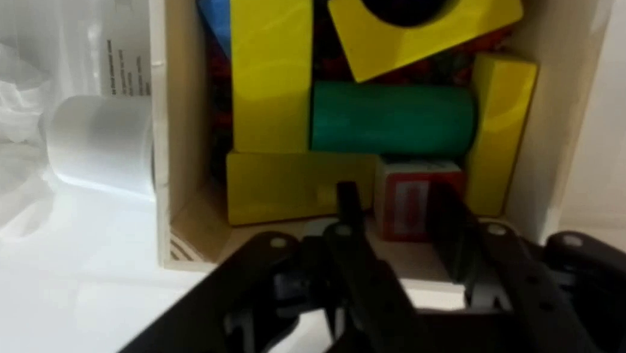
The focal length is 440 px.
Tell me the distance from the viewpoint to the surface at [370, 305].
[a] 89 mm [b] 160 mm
a

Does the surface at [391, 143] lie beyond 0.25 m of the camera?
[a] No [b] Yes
a

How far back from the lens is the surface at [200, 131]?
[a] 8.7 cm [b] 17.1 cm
b

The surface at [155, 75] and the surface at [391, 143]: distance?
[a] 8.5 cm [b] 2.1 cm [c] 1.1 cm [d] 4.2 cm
a

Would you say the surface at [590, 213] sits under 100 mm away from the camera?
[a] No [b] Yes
a

